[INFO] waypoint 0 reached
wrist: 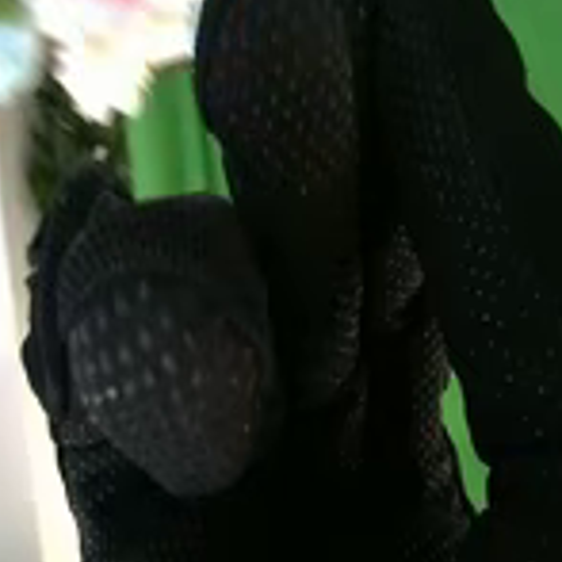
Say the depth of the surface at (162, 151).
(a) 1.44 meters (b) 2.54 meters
a
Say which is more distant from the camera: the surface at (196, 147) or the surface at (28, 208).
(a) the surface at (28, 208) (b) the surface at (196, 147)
a
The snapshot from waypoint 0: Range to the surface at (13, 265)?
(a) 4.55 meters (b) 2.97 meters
b
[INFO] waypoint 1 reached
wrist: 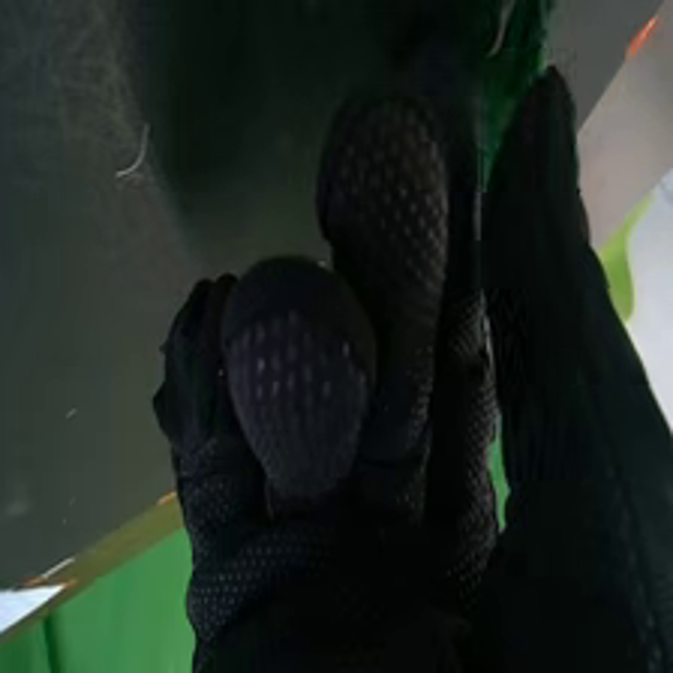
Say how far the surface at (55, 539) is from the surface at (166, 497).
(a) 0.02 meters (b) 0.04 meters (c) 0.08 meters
c
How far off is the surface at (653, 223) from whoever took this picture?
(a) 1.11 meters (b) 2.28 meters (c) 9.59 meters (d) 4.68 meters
b
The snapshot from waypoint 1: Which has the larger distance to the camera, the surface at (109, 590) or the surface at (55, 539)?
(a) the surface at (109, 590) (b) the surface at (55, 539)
a
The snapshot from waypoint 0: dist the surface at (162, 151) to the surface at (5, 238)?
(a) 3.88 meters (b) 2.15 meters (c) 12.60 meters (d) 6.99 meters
b
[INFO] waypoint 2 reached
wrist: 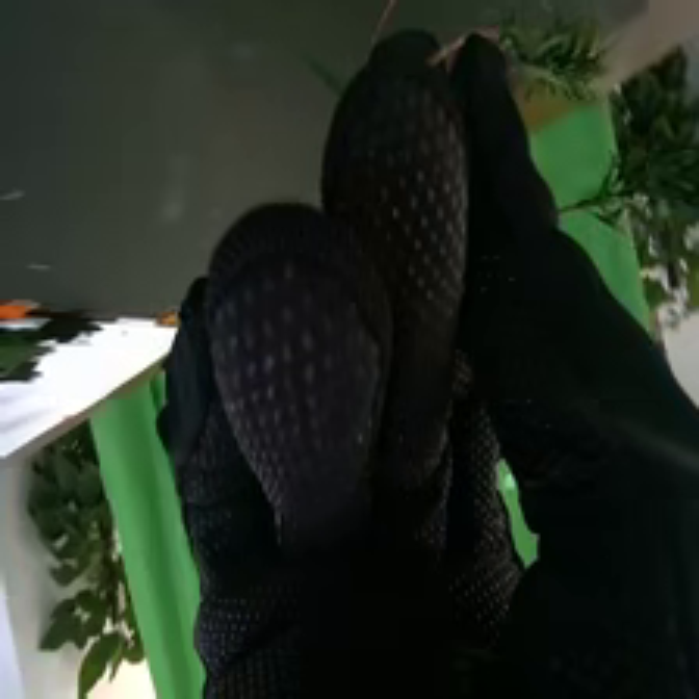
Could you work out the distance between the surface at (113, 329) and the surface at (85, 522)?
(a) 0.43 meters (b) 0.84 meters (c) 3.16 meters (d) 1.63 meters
c
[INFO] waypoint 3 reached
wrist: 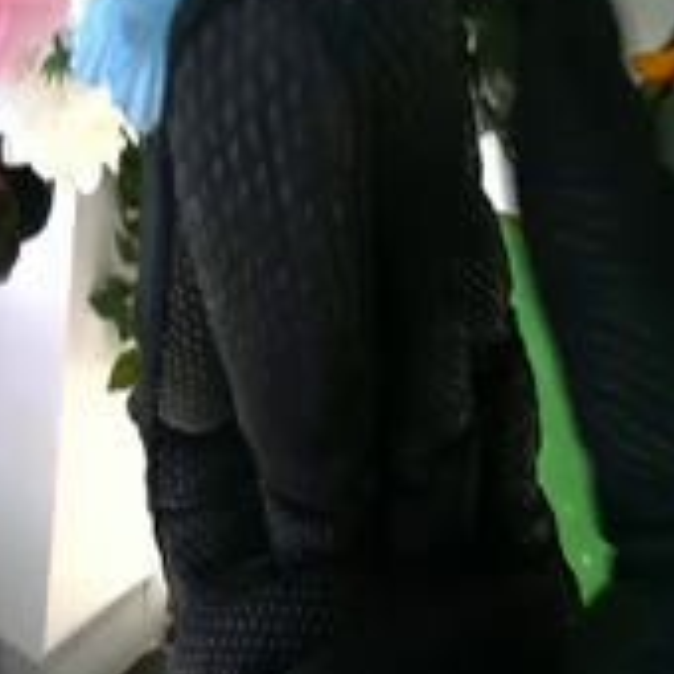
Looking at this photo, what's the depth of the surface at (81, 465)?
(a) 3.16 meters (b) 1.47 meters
a
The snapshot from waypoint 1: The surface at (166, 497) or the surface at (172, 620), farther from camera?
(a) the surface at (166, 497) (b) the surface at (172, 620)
b
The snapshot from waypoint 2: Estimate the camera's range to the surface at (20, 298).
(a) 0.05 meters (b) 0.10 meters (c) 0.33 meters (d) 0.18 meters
d
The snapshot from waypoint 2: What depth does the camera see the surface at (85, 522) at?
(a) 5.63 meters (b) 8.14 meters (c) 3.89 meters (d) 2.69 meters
d
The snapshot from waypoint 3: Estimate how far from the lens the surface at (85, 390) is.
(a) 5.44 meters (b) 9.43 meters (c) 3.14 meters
c
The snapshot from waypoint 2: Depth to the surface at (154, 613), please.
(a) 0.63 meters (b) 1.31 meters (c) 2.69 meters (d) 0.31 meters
b
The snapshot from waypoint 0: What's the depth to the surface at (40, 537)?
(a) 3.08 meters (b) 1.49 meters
a
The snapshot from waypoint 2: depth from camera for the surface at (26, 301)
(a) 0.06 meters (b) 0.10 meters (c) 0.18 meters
c
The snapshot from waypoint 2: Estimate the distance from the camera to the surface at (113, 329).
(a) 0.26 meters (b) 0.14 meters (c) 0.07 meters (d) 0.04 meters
a
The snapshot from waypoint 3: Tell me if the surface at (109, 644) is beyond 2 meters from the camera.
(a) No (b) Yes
b
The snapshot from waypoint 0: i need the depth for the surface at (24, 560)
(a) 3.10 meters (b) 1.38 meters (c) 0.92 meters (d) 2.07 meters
a
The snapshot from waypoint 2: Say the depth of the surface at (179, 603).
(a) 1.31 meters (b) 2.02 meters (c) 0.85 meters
a
